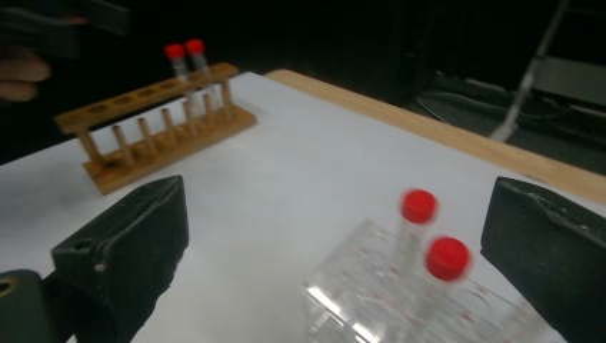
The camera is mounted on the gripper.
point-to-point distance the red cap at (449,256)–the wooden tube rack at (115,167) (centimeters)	39.8
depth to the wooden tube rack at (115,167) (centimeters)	39.5
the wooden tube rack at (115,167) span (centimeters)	20.1
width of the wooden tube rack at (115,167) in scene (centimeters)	10.6
